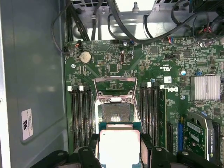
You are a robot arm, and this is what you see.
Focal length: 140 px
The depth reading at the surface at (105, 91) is 26cm.
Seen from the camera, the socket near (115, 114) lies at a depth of 25cm.
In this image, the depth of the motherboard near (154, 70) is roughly 25cm.
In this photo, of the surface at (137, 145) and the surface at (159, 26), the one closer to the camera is the surface at (137, 145).
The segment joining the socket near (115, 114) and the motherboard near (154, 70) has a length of 11cm.
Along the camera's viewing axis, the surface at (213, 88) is 24cm out.
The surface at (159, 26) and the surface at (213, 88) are 15cm apart.
